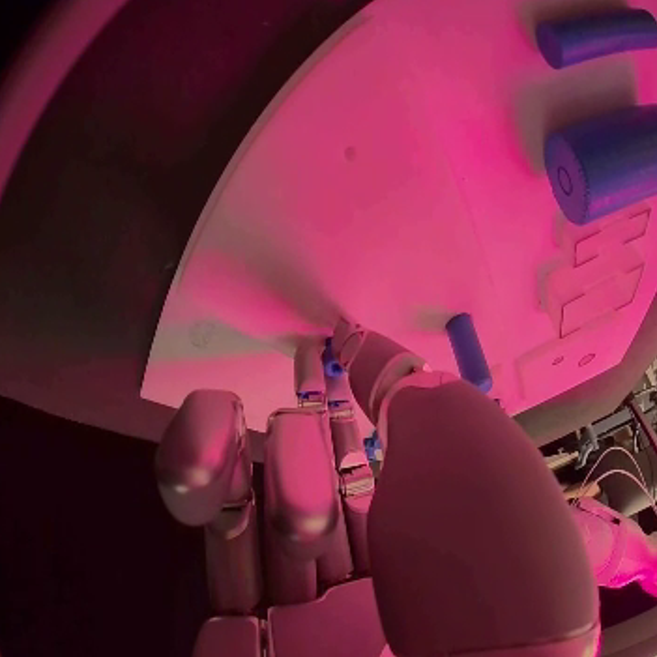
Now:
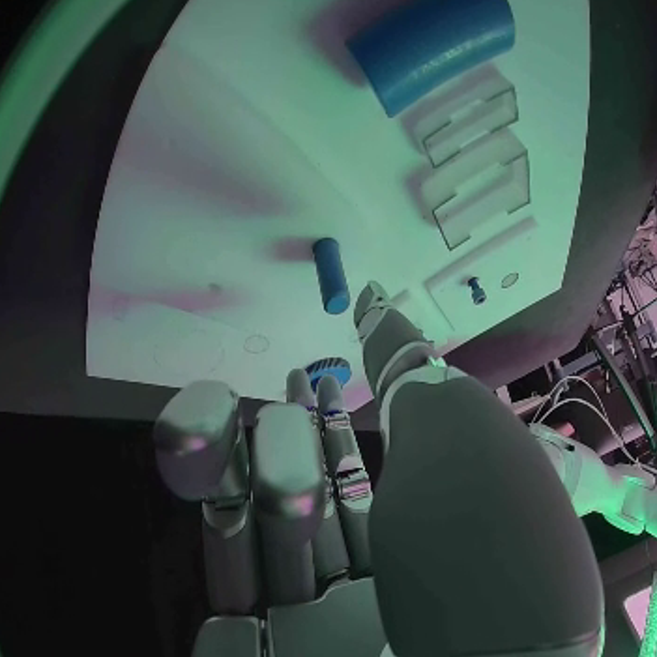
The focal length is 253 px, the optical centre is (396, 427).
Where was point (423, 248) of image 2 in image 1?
[531, 330]
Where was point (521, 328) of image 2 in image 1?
[576, 397]
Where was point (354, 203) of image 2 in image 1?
[494, 281]
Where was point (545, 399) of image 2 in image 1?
[573, 457]
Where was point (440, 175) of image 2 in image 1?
[574, 272]
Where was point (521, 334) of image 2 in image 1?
[574, 401]
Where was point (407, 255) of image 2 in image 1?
[515, 334]
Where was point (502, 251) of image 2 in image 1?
[590, 337]
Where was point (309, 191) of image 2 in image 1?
[460, 261]
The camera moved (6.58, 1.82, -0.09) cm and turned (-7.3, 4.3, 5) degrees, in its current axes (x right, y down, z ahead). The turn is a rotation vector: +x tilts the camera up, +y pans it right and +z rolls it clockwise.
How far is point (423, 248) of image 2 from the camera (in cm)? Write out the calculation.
Match in image 1: (531, 330)
Lens distortion: too large to triangulate
Depth by eye ≈ 17.9 cm
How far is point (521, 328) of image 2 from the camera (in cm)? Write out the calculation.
Match in image 1: (576, 397)
Lens distortion: too large to triangulate
Depth by eye ≈ 38.7 cm
